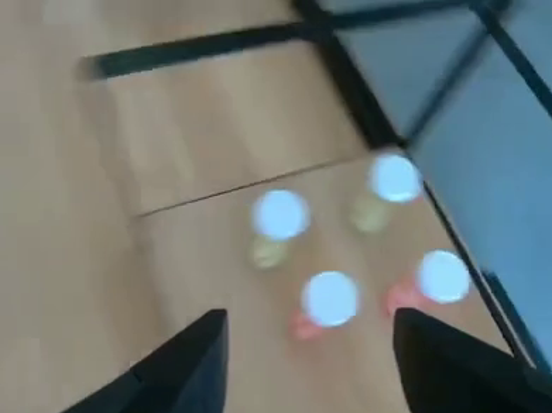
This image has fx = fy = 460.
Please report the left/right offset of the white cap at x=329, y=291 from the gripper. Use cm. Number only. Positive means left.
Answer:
-2.0
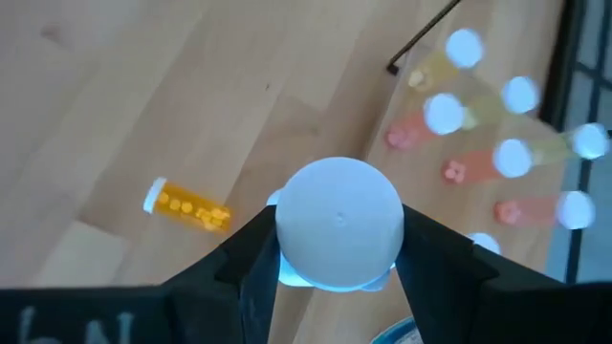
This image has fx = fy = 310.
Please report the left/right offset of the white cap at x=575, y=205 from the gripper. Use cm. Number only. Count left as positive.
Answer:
-18.3
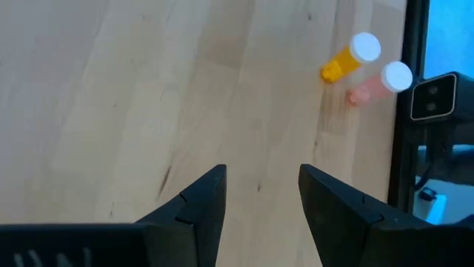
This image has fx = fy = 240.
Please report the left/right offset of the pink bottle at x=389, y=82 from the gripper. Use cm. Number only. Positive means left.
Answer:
-12.5
